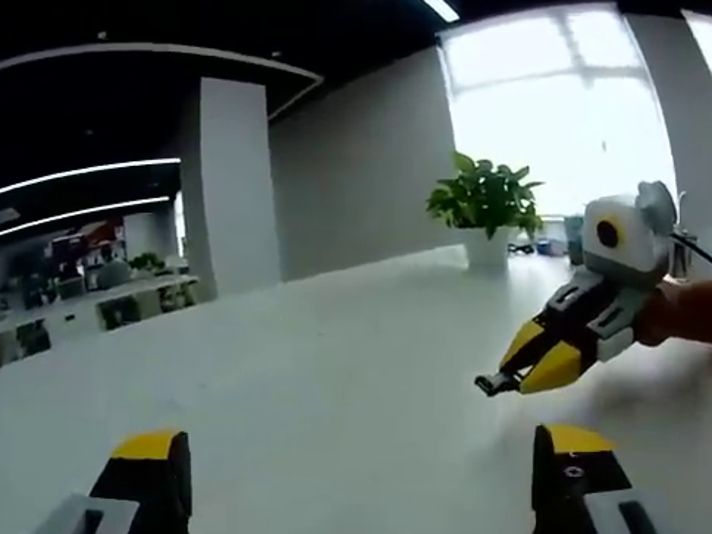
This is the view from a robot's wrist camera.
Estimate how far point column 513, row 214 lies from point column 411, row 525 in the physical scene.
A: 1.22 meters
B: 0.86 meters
B
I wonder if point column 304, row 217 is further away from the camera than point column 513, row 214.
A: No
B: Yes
B
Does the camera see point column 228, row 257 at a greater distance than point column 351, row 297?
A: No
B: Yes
B
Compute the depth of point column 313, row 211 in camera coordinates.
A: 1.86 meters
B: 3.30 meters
B
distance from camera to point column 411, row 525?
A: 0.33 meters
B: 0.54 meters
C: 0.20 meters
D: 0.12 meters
D
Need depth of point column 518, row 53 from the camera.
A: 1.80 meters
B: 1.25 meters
A
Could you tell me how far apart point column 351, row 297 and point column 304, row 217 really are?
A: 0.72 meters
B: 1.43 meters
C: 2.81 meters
C
